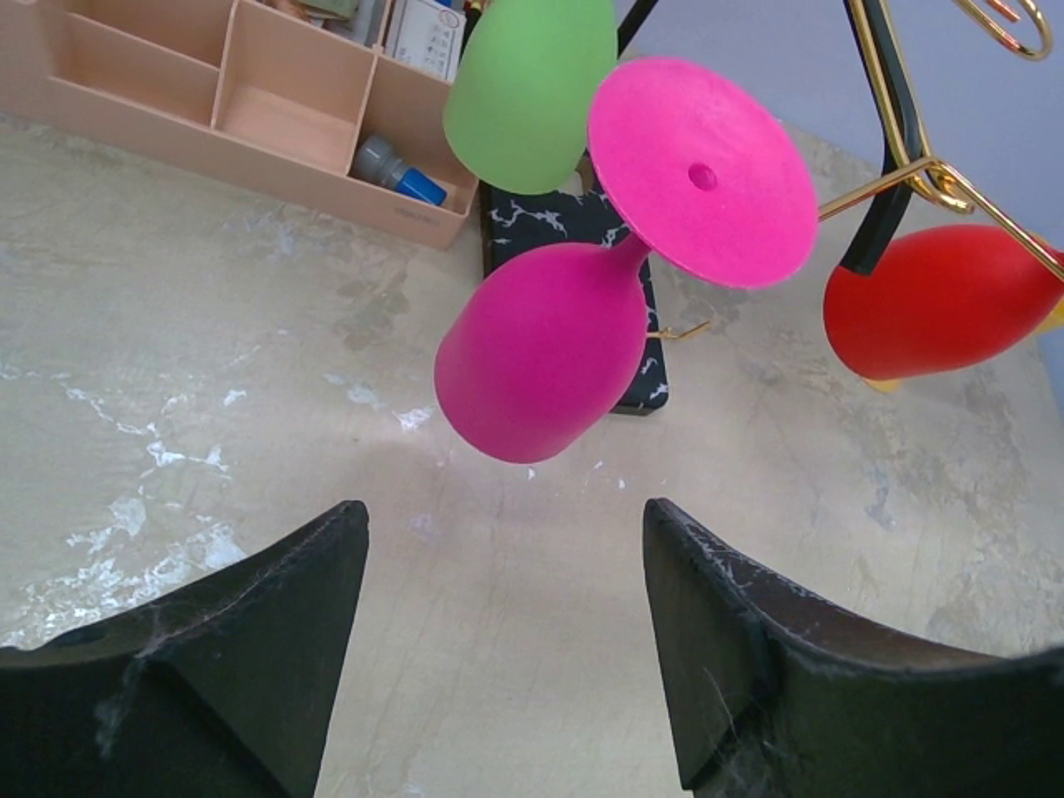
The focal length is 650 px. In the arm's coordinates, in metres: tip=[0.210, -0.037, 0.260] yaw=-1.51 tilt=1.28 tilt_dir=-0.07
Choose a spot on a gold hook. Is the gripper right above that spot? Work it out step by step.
Gold hook: at (995, 29)
Spot straight below the gripper: (336, 616)
Error right in the picture ≈ 0.224 m
Error up in the picture ≈ 0.243 m
Picture right, in the arm's axes = (cos(yaw), sin(yaw)) = (cos(-1.51), sin(-1.51)) = (0.061, -0.998)
Picture up, in the arm's axes = (-sin(yaw), cos(yaw)) = (0.998, 0.061)
Move = error right * picture right + error up * picture up = 0.224 * (0.061, -0.998) + 0.243 * (0.998, 0.061) = (0.256, -0.209) m
Target = tip + move = (0.210, -0.037) + (0.256, -0.209) = (0.466, -0.246) m
Length of the move = sqrt(0.256^2 + (-0.209)^2) = 0.330 m
Lined up (within 0.02 m)? 0.330 >= 0.02, so no
